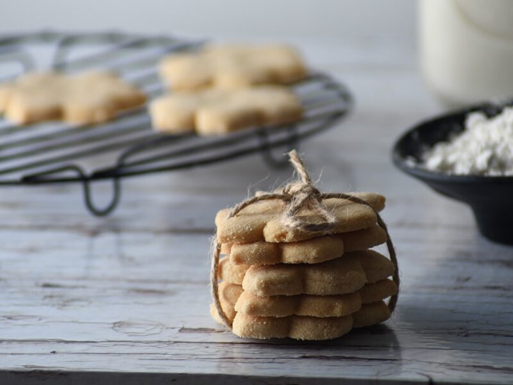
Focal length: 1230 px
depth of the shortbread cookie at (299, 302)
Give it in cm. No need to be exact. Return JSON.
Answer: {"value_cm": 43}
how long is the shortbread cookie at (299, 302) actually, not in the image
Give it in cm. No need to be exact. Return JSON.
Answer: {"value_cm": 6}
